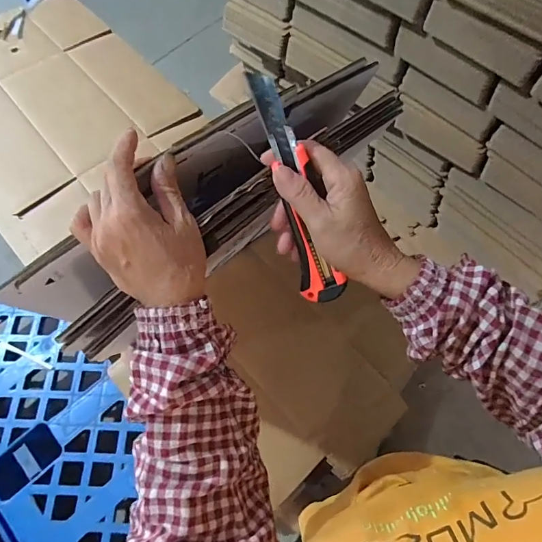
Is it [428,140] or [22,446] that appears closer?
[428,140]

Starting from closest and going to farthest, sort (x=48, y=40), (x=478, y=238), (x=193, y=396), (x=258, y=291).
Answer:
(x=193, y=396), (x=258, y=291), (x=48, y=40), (x=478, y=238)

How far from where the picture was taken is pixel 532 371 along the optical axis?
0.911 feet

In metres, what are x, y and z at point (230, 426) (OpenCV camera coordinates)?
(-0.032, 0.124, 0.312)

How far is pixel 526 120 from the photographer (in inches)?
31.01

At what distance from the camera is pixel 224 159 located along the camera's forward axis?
0.386 m

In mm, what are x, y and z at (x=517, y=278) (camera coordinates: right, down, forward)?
(681, 21, 1090)

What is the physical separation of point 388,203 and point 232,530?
1.148 meters

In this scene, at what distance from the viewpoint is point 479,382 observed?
0.955ft

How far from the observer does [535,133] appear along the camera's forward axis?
79.2 cm

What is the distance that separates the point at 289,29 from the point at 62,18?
0.556 meters

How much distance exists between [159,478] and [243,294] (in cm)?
43.7

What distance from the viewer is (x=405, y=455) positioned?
1.483 ft

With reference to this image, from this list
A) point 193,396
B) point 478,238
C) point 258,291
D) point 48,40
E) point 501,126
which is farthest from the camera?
point 478,238

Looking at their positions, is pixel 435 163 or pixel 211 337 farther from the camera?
pixel 435 163

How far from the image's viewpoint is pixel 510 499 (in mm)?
210

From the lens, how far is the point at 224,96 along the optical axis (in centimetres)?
152.1

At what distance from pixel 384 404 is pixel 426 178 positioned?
2.301ft

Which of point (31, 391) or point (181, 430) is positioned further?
point (31, 391)

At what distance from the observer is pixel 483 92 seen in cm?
82.3

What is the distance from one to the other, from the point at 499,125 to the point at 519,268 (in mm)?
416

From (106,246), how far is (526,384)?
315mm

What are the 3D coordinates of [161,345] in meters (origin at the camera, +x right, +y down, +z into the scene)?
(-0.080, 0.054, 0.288)
